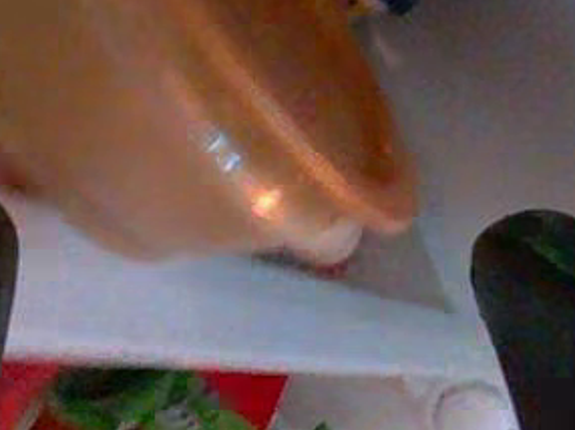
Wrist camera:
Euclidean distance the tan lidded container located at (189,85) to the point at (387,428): 40.3 cm
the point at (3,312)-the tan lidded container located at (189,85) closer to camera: The point at (3,312)
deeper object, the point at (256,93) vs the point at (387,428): The point at (387,428)
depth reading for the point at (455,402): 49.4 cm
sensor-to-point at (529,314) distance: 9.5 cm
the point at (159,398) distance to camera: 36.7 cm
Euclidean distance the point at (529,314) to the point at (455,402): 41.7 cm
